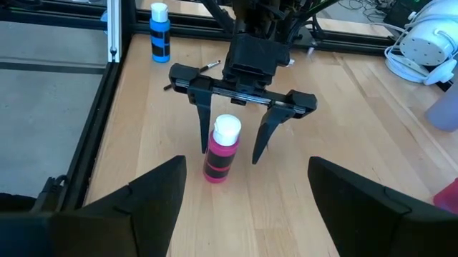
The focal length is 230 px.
Could you tell me how far to the left or right the bottle at (220, 149) is from the fingers (m)?
=> Left by 0.019 meters
What forward advance puts the fingertips level with the bottle at (220, 149)?
[1] 0.126 meters
[2] 0.069 meters
[3] 0.231 meters
[4] 0.424 meters
=> [1] 0.126 meters
